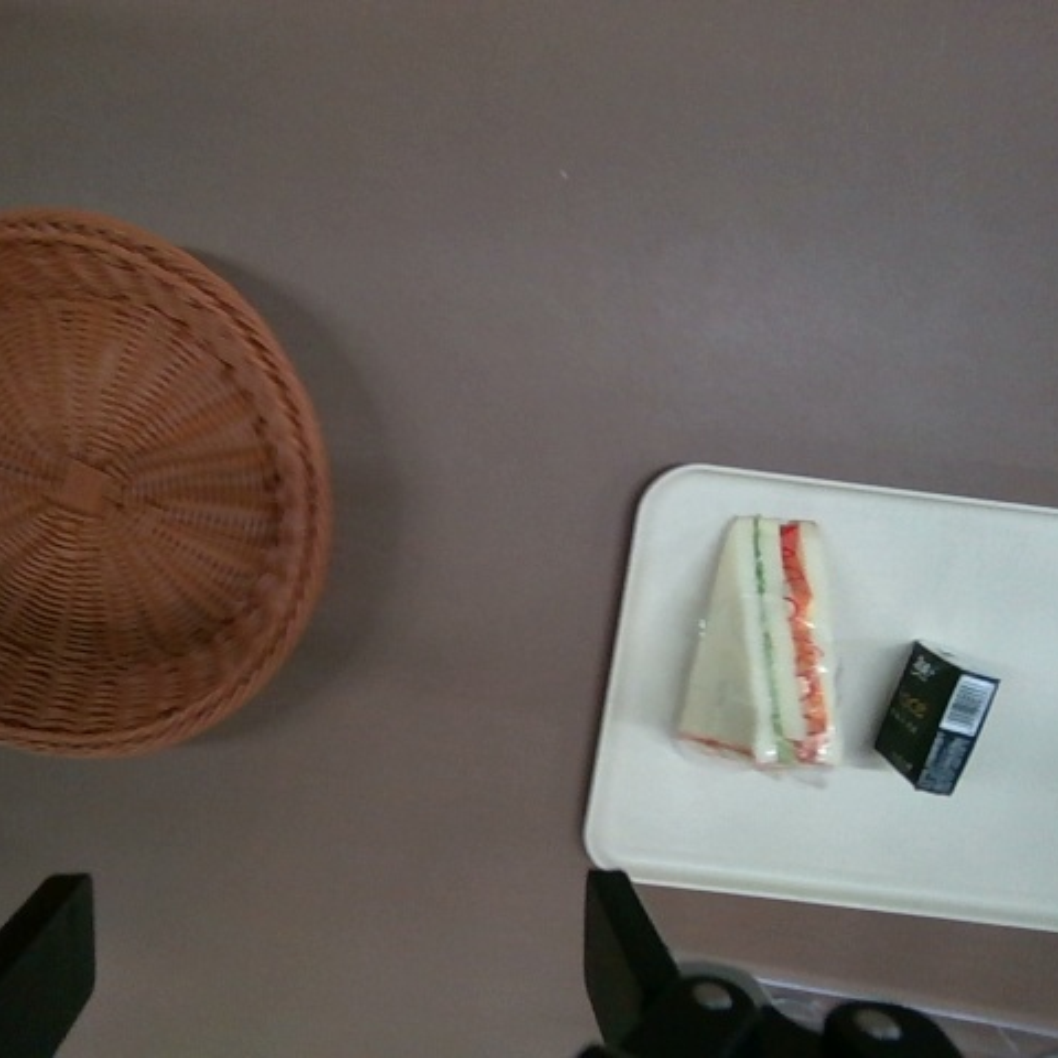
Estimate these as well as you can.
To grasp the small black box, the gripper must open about 5.4 centimeters.
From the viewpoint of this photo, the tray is 52.6 centimeters away.
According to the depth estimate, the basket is 49.1 centimeters from the camera.
